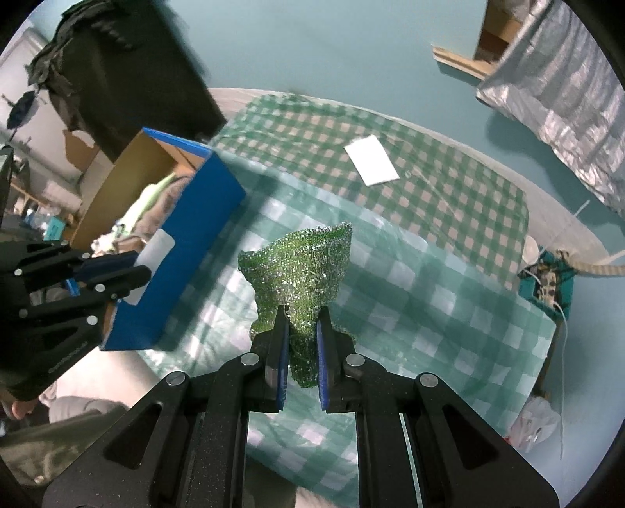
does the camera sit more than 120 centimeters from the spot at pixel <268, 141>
no

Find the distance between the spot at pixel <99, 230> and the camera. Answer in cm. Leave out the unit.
34

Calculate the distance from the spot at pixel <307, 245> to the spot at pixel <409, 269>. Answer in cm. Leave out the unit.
23

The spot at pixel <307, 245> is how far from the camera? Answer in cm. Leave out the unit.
11

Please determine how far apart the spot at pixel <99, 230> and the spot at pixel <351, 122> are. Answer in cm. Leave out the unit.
82

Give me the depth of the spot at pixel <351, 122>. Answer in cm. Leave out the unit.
75

